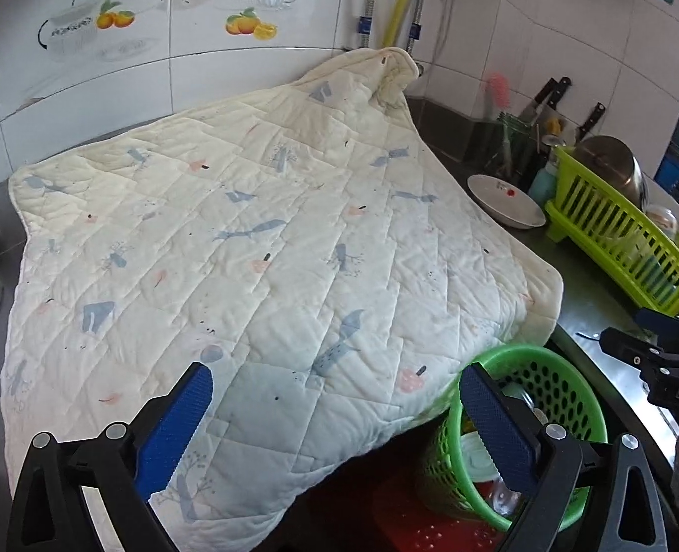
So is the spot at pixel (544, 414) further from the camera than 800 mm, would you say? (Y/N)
N.
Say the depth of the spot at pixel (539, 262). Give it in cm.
42.1 cm, roughly.
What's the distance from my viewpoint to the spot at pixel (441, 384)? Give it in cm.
30.7 cm or so.
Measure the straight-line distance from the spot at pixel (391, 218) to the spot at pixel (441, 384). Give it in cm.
approx 25.9 cm
